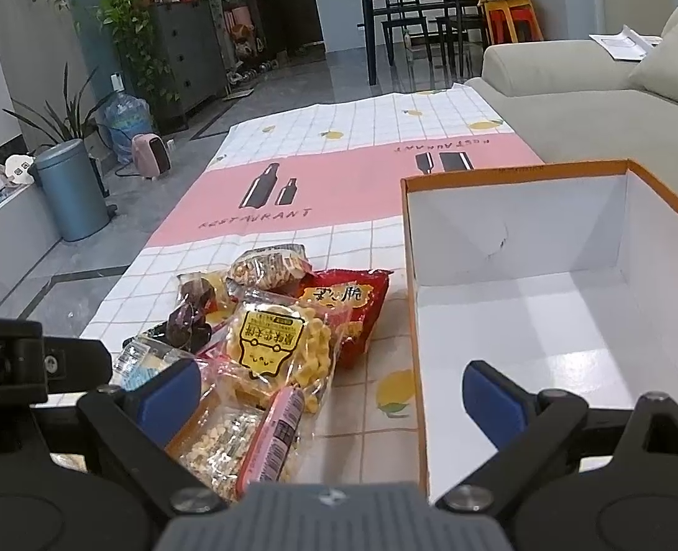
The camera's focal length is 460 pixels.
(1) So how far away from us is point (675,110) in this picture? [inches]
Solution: 27.7in
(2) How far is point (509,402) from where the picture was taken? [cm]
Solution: 10.3cm
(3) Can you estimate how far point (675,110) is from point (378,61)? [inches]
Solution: 141.7in
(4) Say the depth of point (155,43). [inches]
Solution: 106.0in
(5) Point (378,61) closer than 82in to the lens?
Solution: No
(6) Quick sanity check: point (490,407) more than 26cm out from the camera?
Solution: No
